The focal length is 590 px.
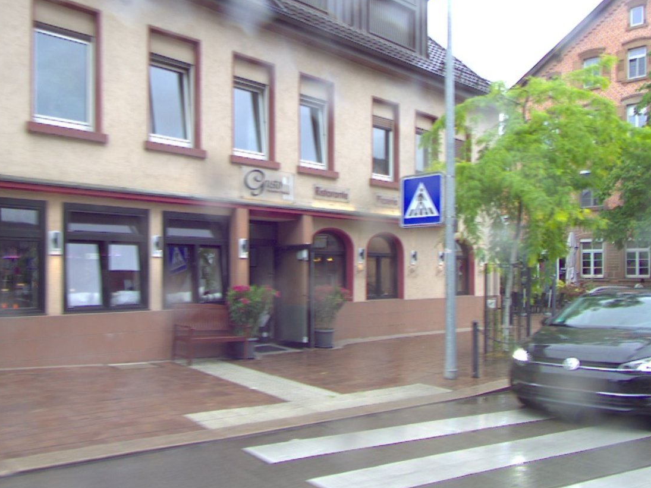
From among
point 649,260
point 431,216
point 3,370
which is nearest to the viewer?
point 3,370

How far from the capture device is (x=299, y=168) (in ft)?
41.3

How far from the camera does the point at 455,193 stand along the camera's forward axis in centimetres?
1178

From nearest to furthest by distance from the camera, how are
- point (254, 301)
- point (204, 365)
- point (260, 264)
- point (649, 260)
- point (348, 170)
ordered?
point (204, 365) < point (254, 301) < point (260, 264) < point (348, 170) < point (649, 260)

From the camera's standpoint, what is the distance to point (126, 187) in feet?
30.1

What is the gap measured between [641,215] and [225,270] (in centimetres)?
2342

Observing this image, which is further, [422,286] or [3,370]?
[422,286]

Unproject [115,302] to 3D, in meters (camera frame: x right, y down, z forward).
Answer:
(-3.44, 0.92, 9.15)

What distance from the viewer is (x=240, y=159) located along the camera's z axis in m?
11.3

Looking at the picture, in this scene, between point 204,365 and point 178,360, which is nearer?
point 204,365

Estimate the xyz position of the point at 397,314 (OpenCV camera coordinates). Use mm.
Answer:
(1769, 1718, 15297)

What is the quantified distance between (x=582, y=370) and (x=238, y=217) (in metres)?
6.34

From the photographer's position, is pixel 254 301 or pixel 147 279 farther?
pixel 254 301

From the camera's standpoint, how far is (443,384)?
839cm

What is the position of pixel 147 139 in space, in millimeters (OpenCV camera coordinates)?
(-3006, -1708, 9638)

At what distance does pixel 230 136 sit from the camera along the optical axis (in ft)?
36.6

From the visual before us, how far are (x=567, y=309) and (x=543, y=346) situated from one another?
48 cm

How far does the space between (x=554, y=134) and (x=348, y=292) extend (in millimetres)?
5257

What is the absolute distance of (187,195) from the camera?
10.1 meters

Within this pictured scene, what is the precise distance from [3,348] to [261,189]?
575 centimetres

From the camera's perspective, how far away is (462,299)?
17743mm

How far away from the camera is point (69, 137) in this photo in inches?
341

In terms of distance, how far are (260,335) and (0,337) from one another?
6.00 metres
